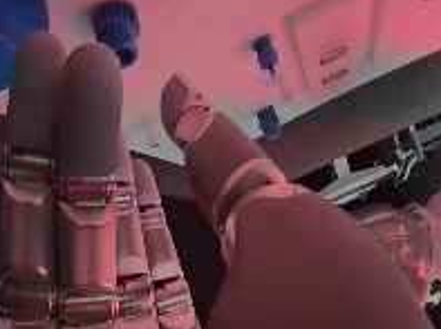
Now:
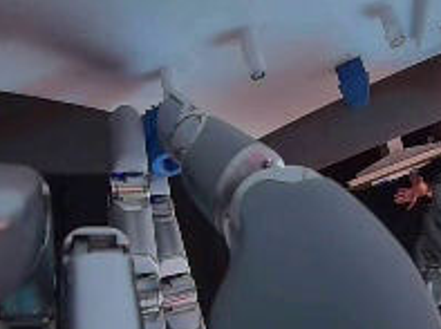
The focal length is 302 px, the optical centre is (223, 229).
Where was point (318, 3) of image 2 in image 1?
[234, 81]
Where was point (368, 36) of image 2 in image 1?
[273, 93]
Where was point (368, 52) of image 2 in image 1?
[276, 103]
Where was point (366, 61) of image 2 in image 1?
[276, 108]
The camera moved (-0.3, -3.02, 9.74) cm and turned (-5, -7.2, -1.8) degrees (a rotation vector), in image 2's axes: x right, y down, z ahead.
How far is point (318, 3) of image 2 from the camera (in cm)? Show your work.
Same point in image 1: (234, 81)
Lens distortion: too large to triangulate
Estimated depth ≈ 11.8 cm
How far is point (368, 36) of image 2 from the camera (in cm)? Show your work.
Same point in image 1: (273, 93)
Lens distortion: too large to triangulate
Estimated depth ≈ 15.4 cm
